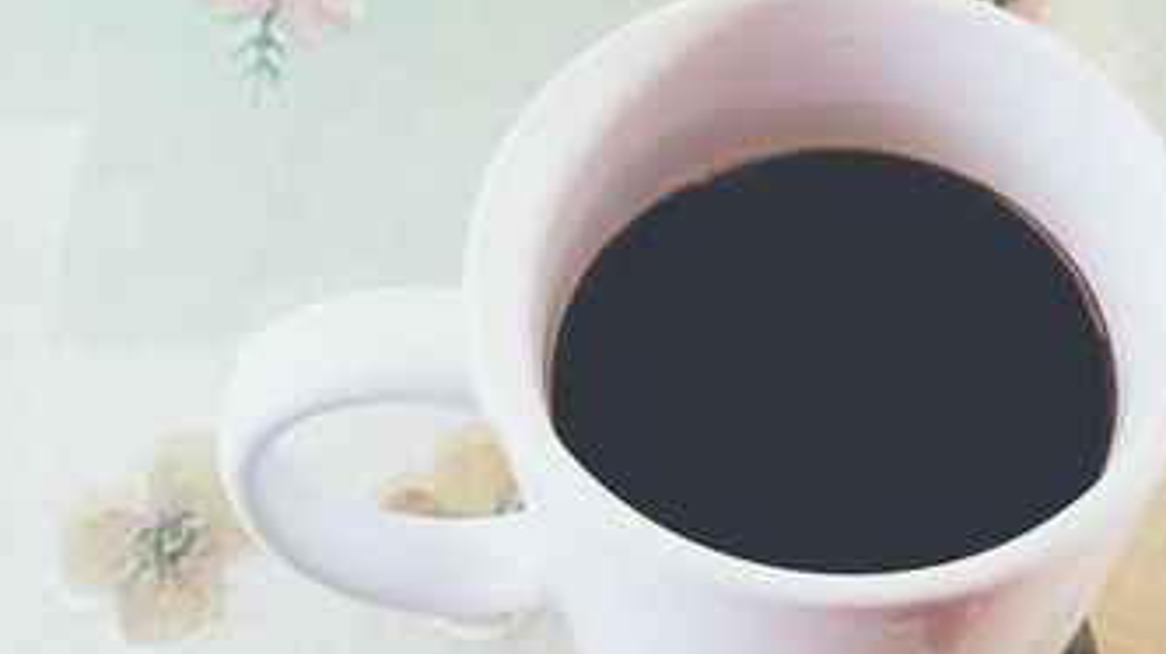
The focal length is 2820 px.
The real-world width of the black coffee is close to 70 mm.
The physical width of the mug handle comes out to 30 mm.
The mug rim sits 304 mm from the camera.
